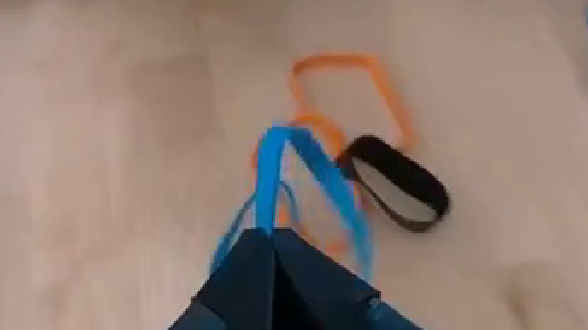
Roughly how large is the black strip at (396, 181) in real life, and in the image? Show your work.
Physical size ≈ 5.2 cm
Endpoints: (352, 141), (438, 220)
Size in pixels = √((438 − 352)² + (220 − 141)²) = 117 px
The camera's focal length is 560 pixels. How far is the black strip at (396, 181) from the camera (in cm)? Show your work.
Depth = focal length × physical size ÷ size in pixels = 560 × 5.2 ÷ 117 = 24.9 cm
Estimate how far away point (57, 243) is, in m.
0.253
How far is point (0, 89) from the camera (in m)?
0.289
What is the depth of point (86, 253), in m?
0.251
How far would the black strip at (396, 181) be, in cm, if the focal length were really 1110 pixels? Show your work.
Depth = focal length × physical size ÷ size in pixels = 1110 × 5.2 ÷ 117 = 49.3 cm
